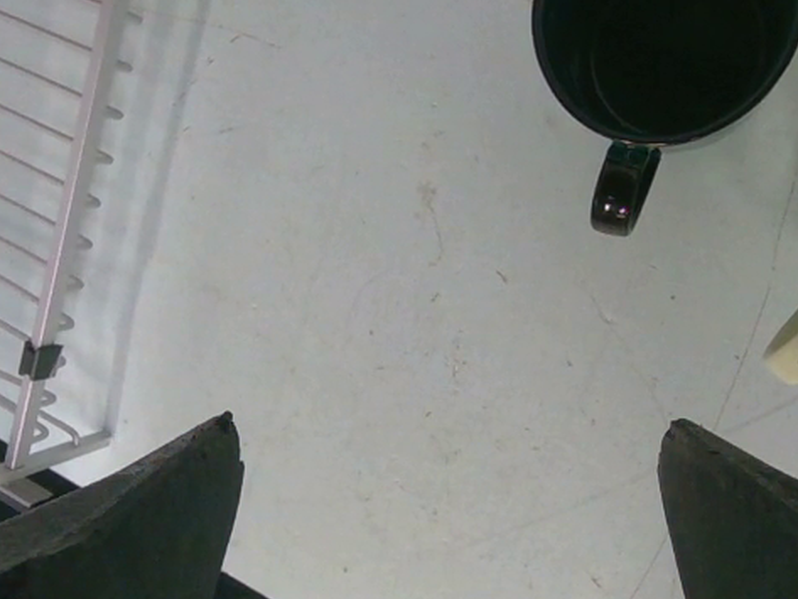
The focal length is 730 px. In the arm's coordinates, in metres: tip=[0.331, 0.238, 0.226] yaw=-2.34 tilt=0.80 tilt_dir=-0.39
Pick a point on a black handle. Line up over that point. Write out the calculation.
Black handle: at (631, 161)
Spot straight below the gripper: (610, 314)
Error right in the image: about 0.017 m
Error up in the image: about 0.064 m
Image right, in the arm's axes = (cos(yaw), sin(yaw)) = (cos(-2.34), sin(-2.34)) = (-0.696, -0.718)
Image up, in the arm's axes = (-sin(yaw), cos(yaw)) = (0.718, -0.696)
Move = error right * image right + error up * image up = 0.017 * (-0.696, -0.718) + 0.064 * (0.718, -0.696) = (0.034, -0.057) m
New position = tip + move = (0.331, 0.238) + (0.034, -0.057) = (0.365, 0.181) m
Length of the move = sqrt(0.034^2 + (-0.057)^2) = 0.066 m
Lined up to begin with (within 0.02 m)? 0.066 >= 0.02, so no
